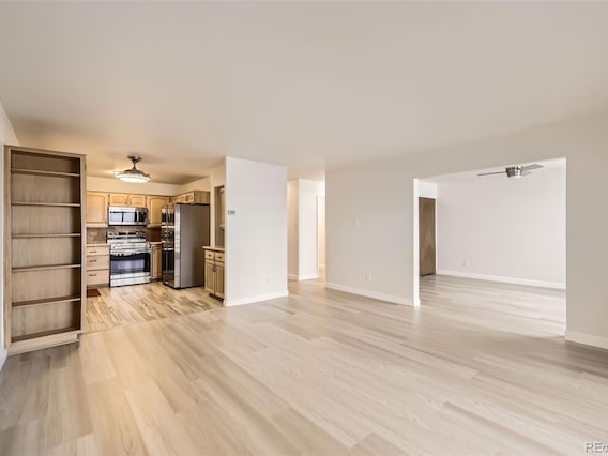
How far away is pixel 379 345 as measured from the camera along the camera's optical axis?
10.6ft

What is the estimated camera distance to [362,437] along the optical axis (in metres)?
1.81

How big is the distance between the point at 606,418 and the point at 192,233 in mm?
6393

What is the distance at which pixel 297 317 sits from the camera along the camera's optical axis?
168 inches

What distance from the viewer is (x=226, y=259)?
4.95m

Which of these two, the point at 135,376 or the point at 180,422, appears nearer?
the point at 180,422

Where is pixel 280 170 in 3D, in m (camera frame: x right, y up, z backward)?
(-0.43, 1.08, -5.65)

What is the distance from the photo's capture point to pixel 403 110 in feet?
9.80

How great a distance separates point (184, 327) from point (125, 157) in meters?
3.06

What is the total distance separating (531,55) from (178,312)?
4944 millimetres

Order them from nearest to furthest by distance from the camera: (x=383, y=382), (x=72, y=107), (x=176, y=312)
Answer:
(x=383, y=382) < (x=72, y=107) < (x=176, y=312)

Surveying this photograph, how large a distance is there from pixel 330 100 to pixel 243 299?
11.7 feet

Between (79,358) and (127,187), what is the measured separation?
17.5ft

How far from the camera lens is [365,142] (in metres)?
4.17

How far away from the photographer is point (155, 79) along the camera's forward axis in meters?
2.40

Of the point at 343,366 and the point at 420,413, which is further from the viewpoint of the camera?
the point at 343,366

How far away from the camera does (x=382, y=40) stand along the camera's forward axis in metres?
1.85

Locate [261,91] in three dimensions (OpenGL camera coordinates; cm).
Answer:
(-36, 118, -258)

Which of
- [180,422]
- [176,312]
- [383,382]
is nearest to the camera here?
[180,422]

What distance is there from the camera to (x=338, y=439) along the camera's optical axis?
70.8 inches

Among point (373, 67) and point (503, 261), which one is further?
point (503, 261)

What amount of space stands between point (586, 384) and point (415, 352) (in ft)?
4.30

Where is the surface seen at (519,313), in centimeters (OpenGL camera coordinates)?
(321, -126, -436)
